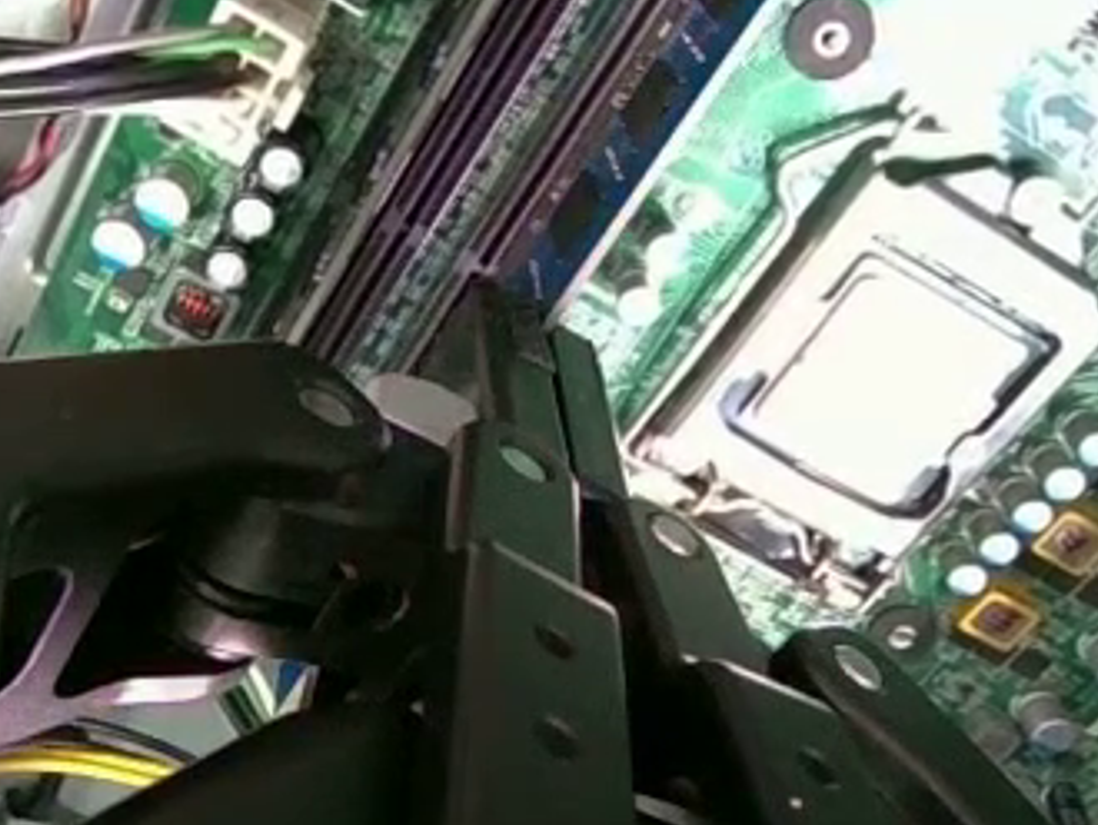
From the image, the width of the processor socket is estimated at 66 mm.
